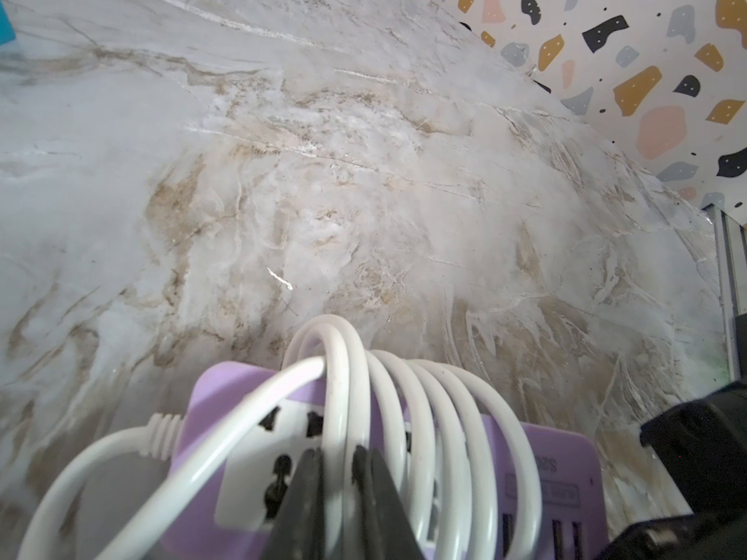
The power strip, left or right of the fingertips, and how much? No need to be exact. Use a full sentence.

The arm's lateral step to align the jaws with the power strip is 3 centimeters left.

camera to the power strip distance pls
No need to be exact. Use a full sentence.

The estimated depth of the power strip from the camera is 8 centimeters.

